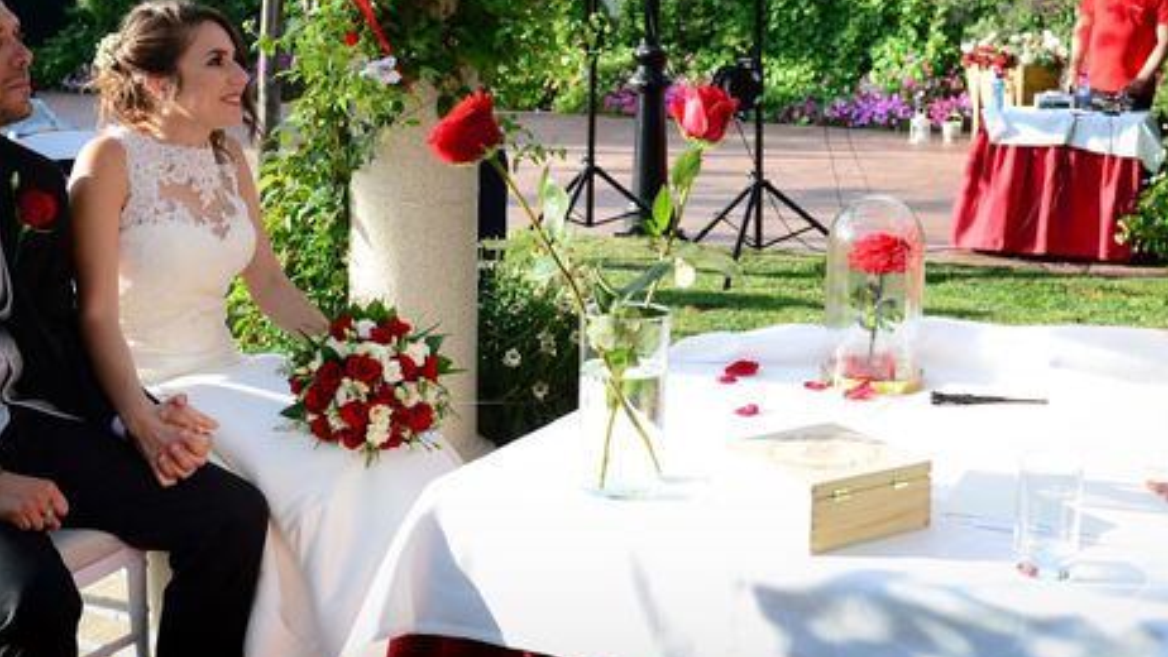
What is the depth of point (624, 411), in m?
1.945
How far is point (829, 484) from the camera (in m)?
1.773
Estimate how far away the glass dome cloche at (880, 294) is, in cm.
240.4
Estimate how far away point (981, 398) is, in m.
2.317
